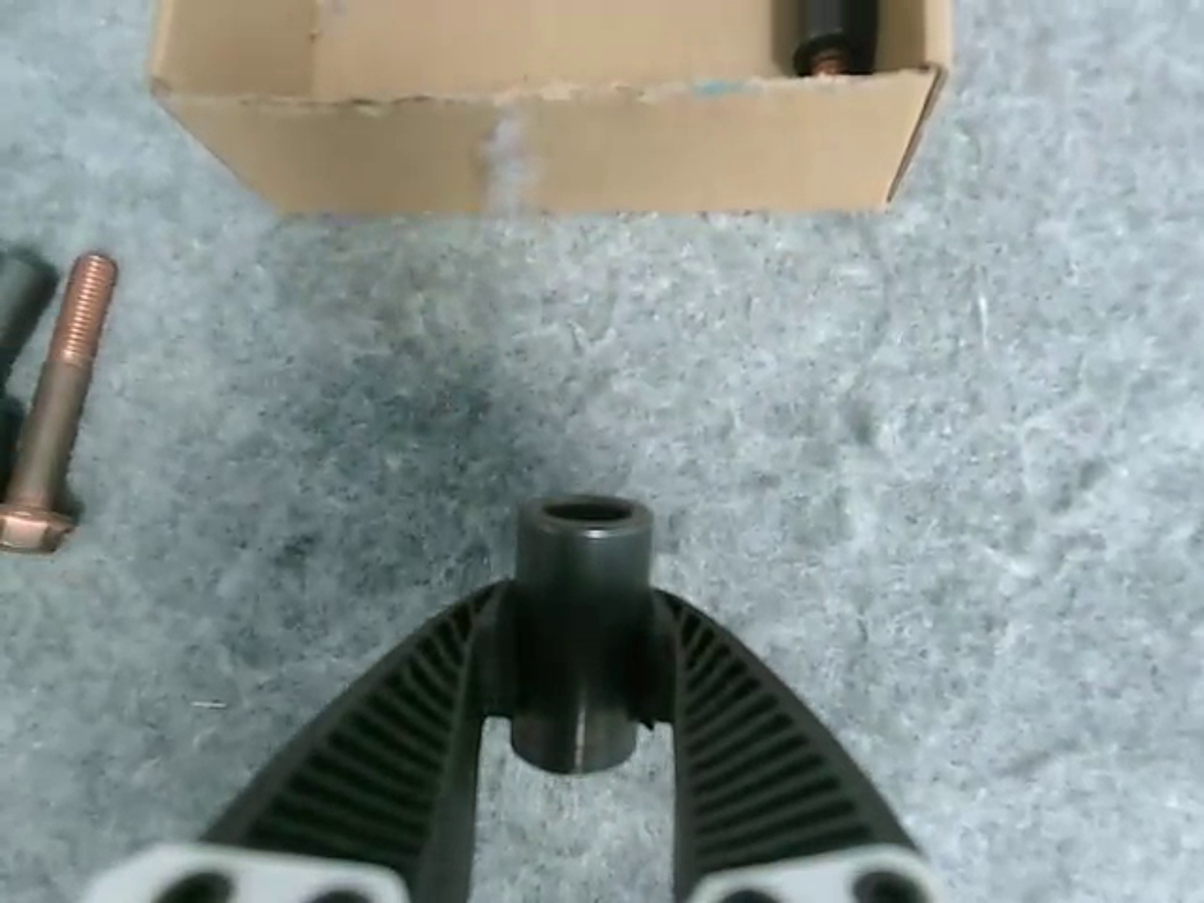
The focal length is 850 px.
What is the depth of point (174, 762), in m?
0.188
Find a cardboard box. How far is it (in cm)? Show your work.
Position in the image: (548, 132)
Edge pixels: (164, 107), (932, 107)
Size in pixels = 932 - 164 = 768 px
Real size ≈ 14.8 cm
Distance = focal length · real size / size in pixels = 850 · 14.8 / 768 = 16.4 cm
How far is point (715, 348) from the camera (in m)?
0.194
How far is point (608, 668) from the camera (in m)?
0.118
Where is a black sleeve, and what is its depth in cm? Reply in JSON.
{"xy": [586, 602], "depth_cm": 11.6}
